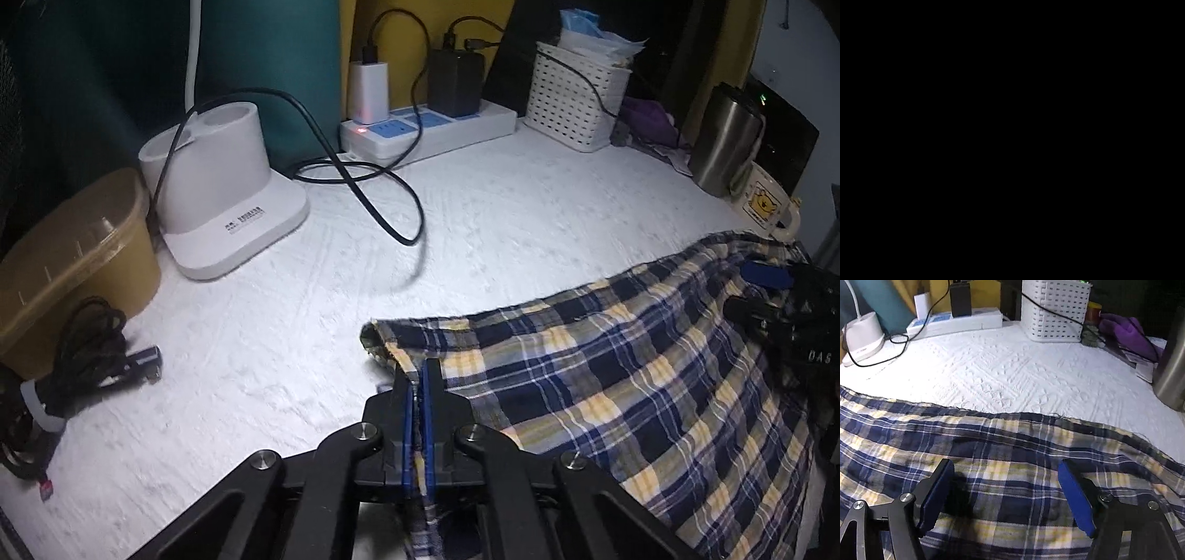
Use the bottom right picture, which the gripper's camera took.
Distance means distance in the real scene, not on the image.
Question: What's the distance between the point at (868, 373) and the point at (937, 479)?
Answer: 25.4 cm

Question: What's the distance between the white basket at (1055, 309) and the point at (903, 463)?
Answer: 27.6 cm

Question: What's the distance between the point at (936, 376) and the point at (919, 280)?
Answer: 24.5 cm

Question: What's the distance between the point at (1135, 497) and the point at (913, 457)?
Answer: 16.9 cm

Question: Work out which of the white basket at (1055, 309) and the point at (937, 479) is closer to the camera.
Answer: the point at (937, 479)

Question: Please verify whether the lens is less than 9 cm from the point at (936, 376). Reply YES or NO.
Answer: NO

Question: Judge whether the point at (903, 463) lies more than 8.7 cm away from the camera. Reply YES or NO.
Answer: YES

